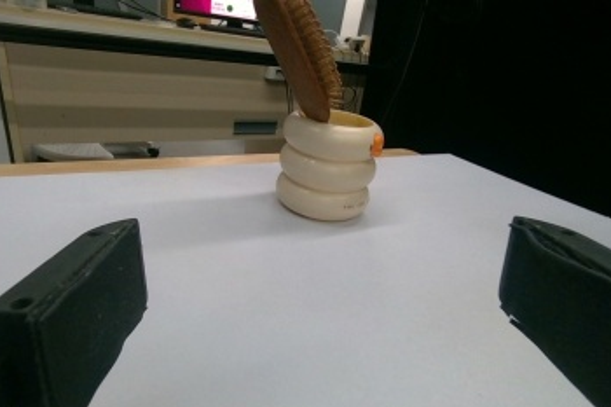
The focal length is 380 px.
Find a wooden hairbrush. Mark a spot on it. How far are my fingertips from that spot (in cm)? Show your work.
Where the fingertips would meet: pixel (314, 234), depth ≈ 11.4 cm
Wooden hairbrush: pixel (292, 28), depth ≈ 30.4 cm
Ahead = object depth − fingertip depth = 30.4 − 11.4 = 19.0 cm
Right of the fingertips ≈ -0.1 cm
Down from the fingertips ≈ -15.3 cm
Straight-line distance = √(ahead² + right² + down²) = √(19.0² + (-0.1)² + (-15.3)²) = 24.4 cm
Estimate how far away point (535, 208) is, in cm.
52.2
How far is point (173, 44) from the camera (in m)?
1.07
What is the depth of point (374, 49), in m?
1.50
